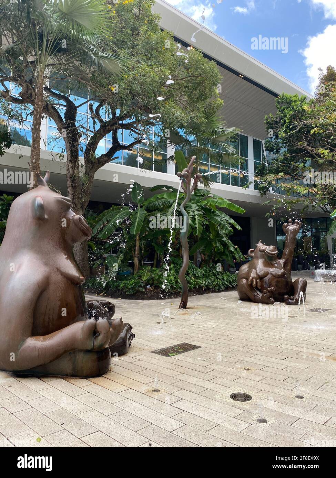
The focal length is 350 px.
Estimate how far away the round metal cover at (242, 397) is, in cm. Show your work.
Endpoints: (229, 395), (252, 398)
True span: about 20.7 cm
Span in pixels = sqrt((252 - 229)^2 + (398 - 395)^2) = 23 px
Depth = focal length * true span / span in pixels = 350 * 20.7 / 23 = 315.0 cm
